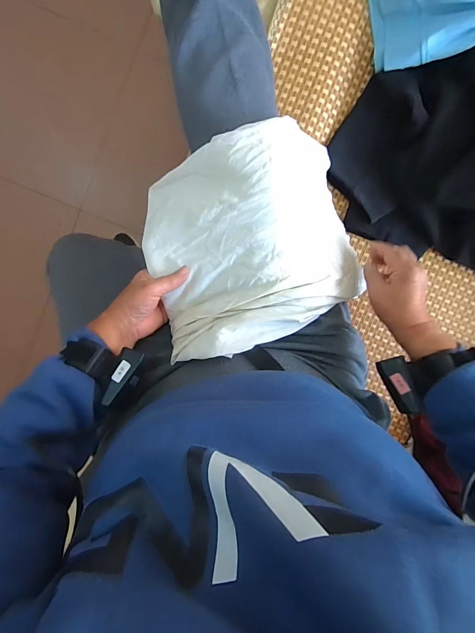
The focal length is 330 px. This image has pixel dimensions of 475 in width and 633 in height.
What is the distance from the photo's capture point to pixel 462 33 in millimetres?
477

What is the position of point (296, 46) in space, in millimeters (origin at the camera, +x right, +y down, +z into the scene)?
(96, -438, 528)

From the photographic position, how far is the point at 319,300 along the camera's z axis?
0.433m

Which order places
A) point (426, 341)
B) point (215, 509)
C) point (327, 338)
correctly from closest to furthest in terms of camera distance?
1. point (215, 509)
2. point (426, 341)
3. point (327, 338)

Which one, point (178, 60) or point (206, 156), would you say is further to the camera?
point (178, 60)

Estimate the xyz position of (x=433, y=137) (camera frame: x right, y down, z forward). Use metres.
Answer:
(0.299, -0.273, 0.498)

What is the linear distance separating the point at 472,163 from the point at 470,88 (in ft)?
0.372

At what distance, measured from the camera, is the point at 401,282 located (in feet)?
1.342

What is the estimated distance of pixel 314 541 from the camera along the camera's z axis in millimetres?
163

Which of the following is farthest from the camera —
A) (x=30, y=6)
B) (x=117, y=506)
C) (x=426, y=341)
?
(x=30, y=6)

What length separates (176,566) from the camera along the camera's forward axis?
185 mm

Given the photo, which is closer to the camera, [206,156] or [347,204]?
[206,156]

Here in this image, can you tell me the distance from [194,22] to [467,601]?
65.0cm

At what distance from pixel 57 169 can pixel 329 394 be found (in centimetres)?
160.6

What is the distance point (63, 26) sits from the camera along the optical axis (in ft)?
3.859

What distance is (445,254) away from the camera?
0.566m

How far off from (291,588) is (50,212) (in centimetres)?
177.9

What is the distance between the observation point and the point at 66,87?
4.257 feet

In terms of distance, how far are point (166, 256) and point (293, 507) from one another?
347mm

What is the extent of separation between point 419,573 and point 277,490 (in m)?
0.075

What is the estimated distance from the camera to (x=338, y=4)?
52.3 centimetres

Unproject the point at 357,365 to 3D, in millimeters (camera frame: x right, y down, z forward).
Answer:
(179, 73, 487)

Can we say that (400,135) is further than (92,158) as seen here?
No
